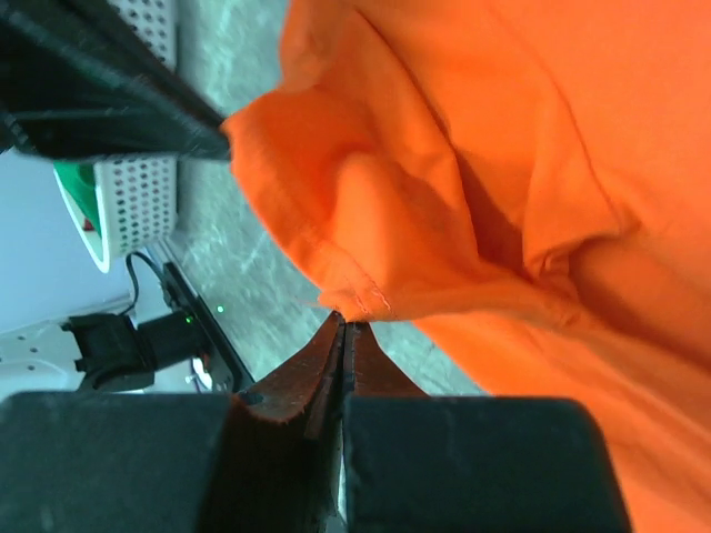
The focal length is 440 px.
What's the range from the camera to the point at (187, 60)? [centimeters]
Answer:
39.3cm
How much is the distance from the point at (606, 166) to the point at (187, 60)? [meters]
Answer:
0.378m
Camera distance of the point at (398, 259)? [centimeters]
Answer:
14.7cm
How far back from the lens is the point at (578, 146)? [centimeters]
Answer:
15.2cm
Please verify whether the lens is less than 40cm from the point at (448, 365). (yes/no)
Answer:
Yes
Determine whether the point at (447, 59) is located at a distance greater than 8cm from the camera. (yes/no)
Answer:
Yes
